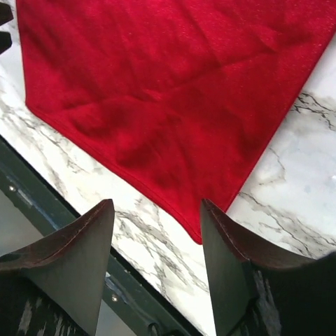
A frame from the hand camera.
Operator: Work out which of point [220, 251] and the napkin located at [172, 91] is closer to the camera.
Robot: point [220, 251]
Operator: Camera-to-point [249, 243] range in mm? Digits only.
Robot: 85
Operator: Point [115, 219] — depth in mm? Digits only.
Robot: 314
